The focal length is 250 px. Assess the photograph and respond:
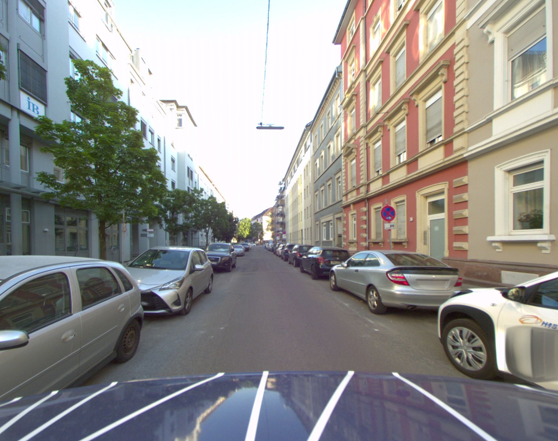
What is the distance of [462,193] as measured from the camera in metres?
8.79

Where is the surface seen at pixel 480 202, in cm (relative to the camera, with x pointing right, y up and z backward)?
(612, 51, -811)

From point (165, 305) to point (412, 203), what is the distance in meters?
10.7

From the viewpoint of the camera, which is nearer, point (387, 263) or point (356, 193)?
point (387, 263)

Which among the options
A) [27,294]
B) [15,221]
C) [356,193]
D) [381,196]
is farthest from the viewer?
[356,193]

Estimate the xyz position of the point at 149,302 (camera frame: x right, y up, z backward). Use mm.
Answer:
(-2488, -1588, -4592)

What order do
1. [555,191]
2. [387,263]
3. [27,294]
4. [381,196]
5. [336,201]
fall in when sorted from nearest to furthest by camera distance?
1. [27,294]
2. [387,263]
3. [555,191]
4. [381,196]
5. [336,201]

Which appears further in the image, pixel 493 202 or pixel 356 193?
pixel 356 193

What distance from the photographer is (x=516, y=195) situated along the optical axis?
285 inches

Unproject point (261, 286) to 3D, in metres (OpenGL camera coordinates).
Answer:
(-0.69, -2.57, -9.51)

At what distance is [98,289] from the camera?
281cm

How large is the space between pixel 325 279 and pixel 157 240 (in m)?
21.8

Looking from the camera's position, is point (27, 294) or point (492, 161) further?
point (492, 161)

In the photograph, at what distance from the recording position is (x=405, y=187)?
39.4ft

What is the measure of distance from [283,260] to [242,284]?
12.5 metres

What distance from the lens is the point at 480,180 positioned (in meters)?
8.11

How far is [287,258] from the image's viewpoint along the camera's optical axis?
21008mm

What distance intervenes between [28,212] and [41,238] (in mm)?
1230

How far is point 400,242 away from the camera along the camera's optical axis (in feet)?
39.2

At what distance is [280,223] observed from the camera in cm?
6183

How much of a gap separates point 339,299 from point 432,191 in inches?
236

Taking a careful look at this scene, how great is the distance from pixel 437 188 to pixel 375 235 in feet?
18.2

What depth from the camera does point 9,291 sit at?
198cm
